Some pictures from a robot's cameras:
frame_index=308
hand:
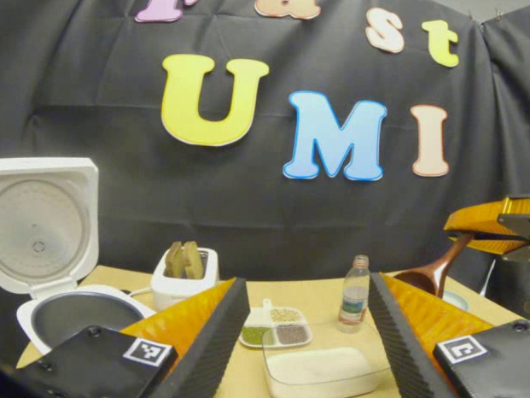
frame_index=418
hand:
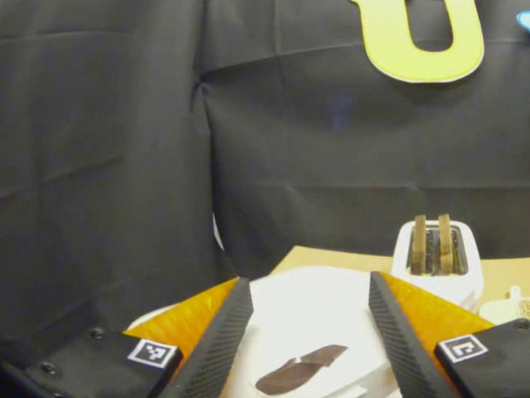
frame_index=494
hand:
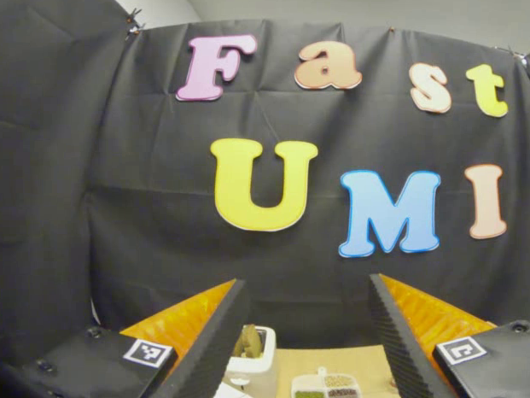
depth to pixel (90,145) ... 89.6 centimeters
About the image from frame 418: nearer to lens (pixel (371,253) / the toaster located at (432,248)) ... The toaster located at (432,248)
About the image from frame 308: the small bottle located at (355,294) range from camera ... 54.6 centimeters
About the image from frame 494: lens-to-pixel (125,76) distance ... 94.5 centimeters
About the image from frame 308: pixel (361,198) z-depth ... 91.5 centimeters
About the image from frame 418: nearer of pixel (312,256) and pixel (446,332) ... Pixel (446,332)
